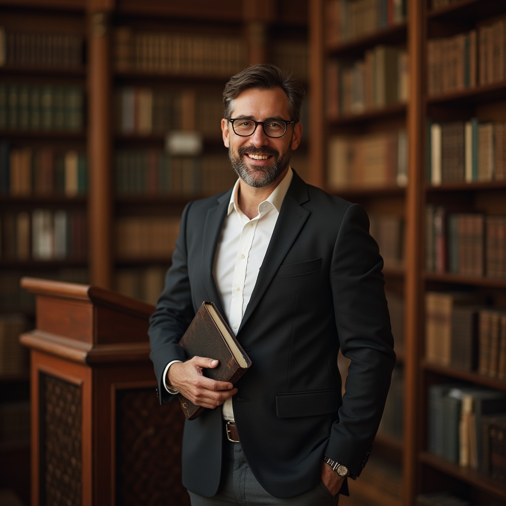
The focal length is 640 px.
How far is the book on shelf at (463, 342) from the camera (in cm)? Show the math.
Opposite edges: (466, 305), (464, 370)
Actual size ≈ 31.6 cm
Size in the image = √((466 - 464)² + (370 - 305)²) = 65 px
Distance from the camera = focal length × actual size / size in the image = 640 × 31.6 / 65 = 311.1 cm
